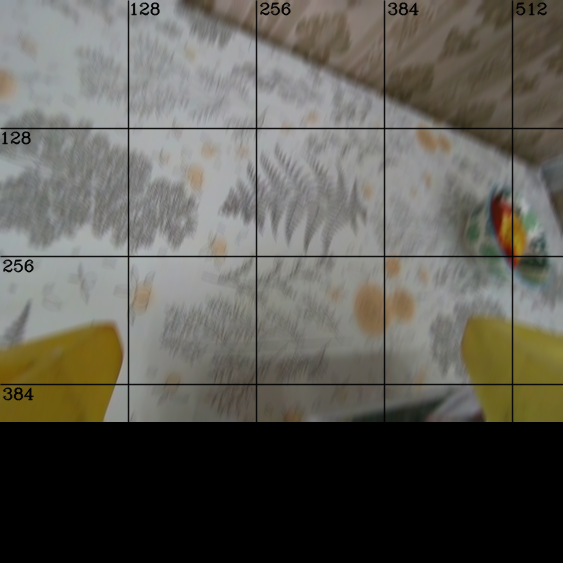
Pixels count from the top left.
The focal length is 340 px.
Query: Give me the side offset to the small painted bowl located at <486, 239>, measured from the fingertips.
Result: Right by 219 mm.
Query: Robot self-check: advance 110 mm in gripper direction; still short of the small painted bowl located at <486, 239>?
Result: Yes.
